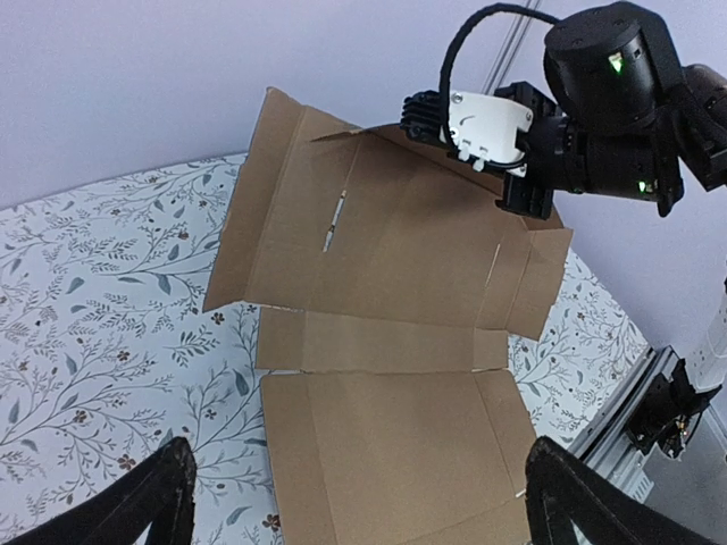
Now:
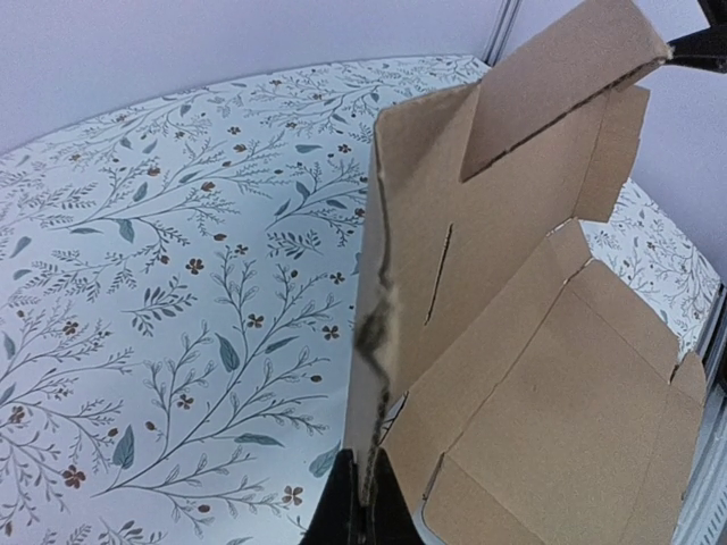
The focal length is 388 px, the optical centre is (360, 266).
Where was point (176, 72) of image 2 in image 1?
[200, 143]
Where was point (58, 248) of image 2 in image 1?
[109, 291]
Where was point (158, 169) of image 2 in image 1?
[187, 234]
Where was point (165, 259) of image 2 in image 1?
[195, 310]
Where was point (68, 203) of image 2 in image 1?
[114, 254]
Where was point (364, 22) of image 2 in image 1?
[359, 107]
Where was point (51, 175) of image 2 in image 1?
[96, 225]
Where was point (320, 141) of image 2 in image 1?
hidden
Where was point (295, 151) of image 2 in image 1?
hidden
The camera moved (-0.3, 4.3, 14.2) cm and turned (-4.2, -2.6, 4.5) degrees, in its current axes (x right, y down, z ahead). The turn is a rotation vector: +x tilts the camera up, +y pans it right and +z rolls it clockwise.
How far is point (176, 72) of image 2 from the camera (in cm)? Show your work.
In image 1: (200, 143)
Lens distortion: too large to triangulate
Estimated depth ≈ 47.1 cm
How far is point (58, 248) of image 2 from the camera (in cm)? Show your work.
In image 1: (109, 291)
Lens distortion: too large to triangulate
Estimated depth ≈ 30.7 cm
